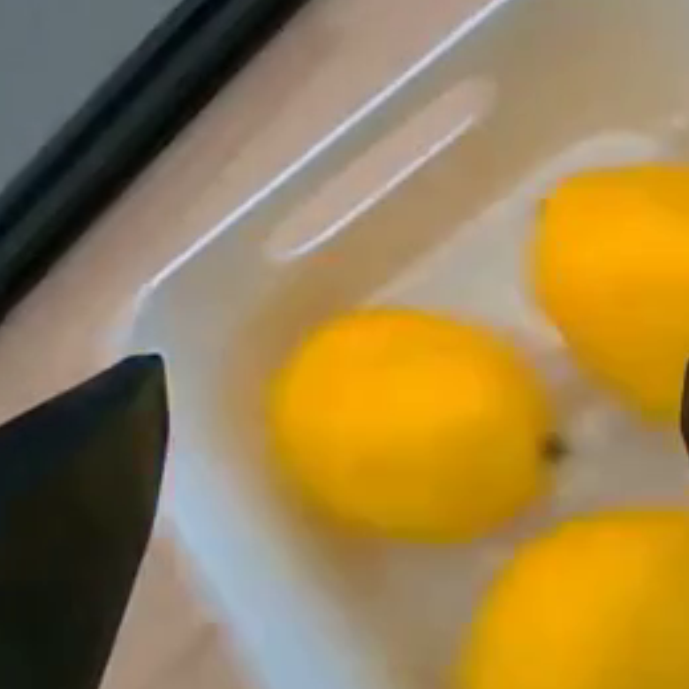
1. Which is horizontally closer to the image's right edge, the lemon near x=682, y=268 or the yellow fruit near x=406, y=401?
the lemon
2. Scanning the photo bottom row first and moving up, which gets encountered earlier, the lemon or the yellow fruit near x=406, y=401?
the yellow fruit
3. Which way would a fan aimed from the yellow fruit near x=406, y=401 at the lemon push the air, right or left as seen by the camera?
right
